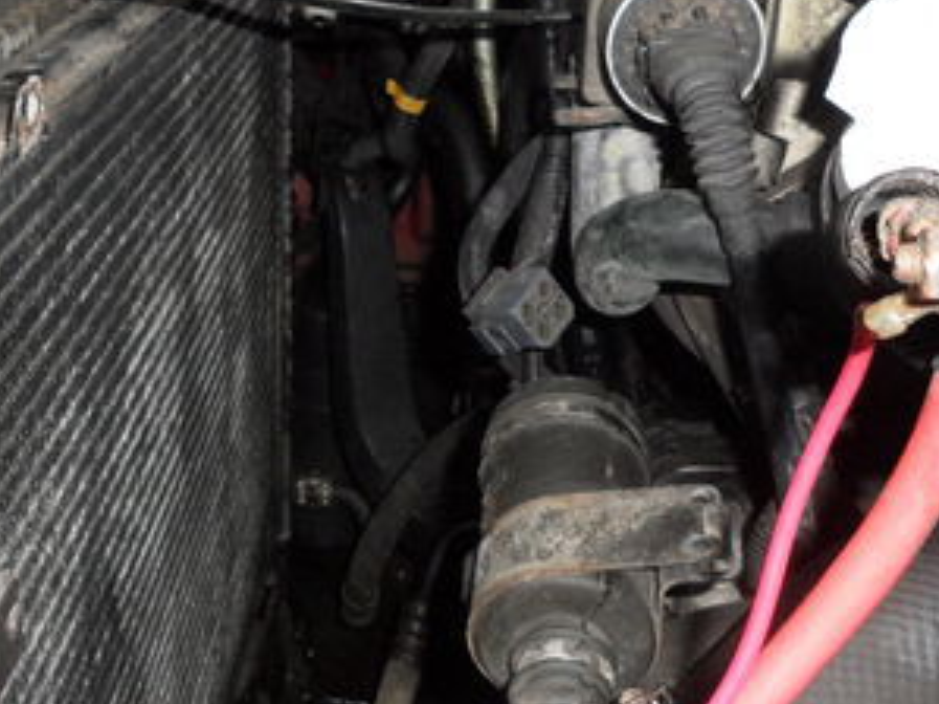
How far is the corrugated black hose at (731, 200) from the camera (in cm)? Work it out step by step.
Edge pixels: (650, 30), (790, 477)
Actual size ≈ 17.0 cm
Size in the image = √((790 - 650)² + (477 - 30)²) = 468 px
Focal length ≈ 1570 px
Distance from the camera = focal length · actual size / size in the image = 1570 · 17.0 / 468 = 57.0 cm
